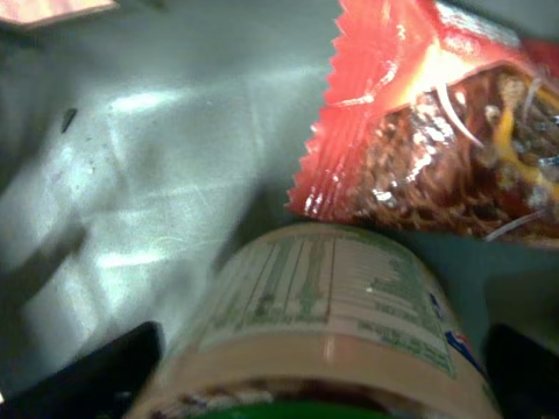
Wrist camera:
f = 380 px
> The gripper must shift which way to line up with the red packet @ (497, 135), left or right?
right
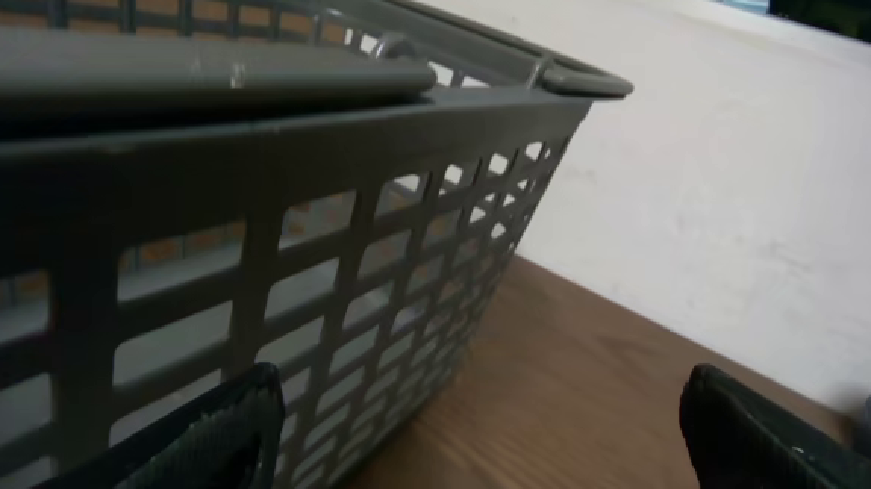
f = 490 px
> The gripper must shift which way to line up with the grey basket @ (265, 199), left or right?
left
